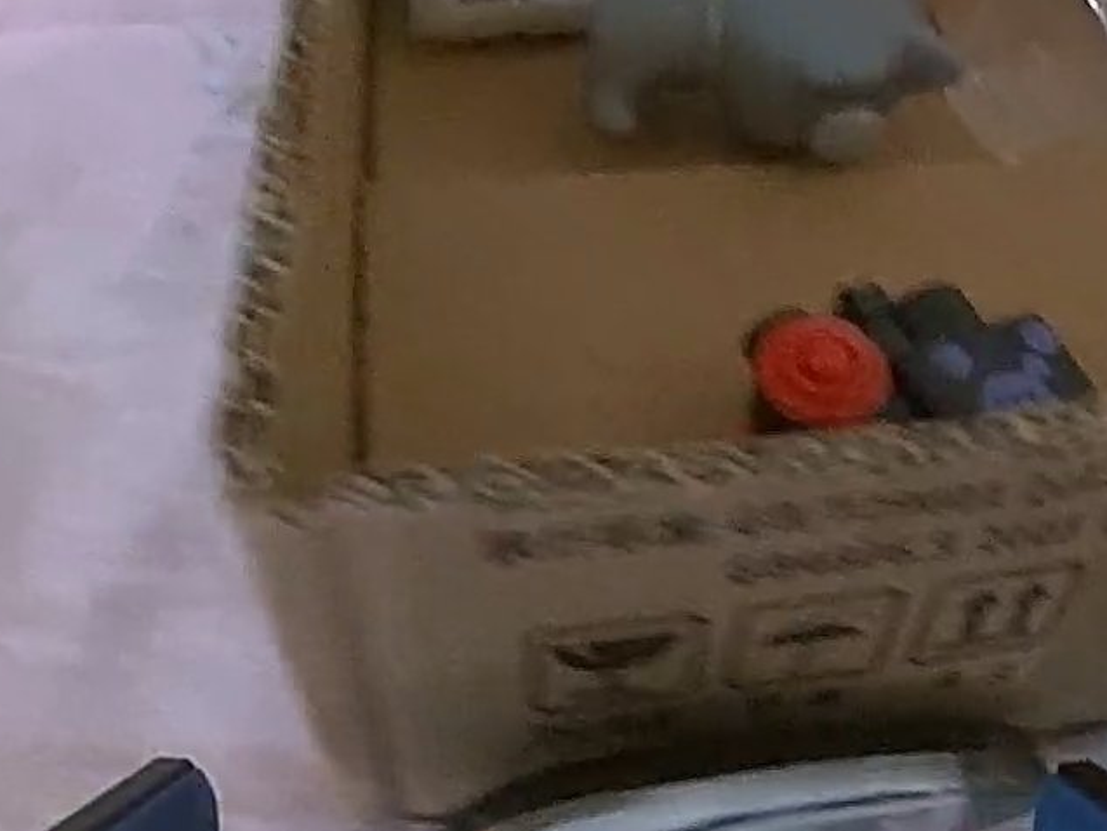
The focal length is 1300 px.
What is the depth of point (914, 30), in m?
0.231
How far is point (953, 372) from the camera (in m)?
0.186
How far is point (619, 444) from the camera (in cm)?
20.9
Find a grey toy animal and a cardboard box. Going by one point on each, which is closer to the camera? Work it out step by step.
Grey toy animal: at (810, 49), depth ≈ 23.0 cm
Cardboard box: at (520, 527), depth ≈ 12.6 cm
Depths: 12.6 < 23.0
Closer: cardboard box
